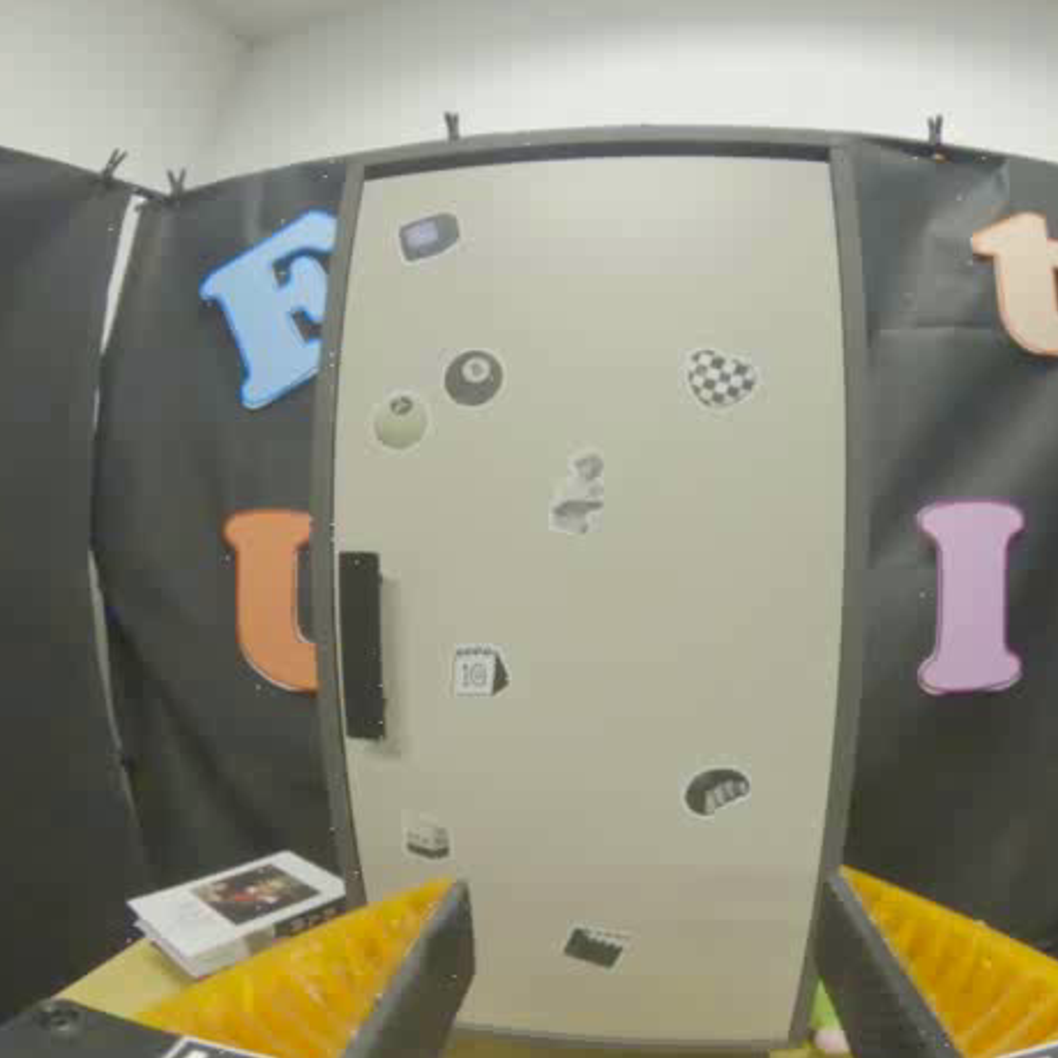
Measured across, the shut shoe cabinet door @ [605, 588] comes to 13.1 in.
Relative to the camera, the shut shoe cabinet door @ [605, 588] sits at a depth of 17.1 in.
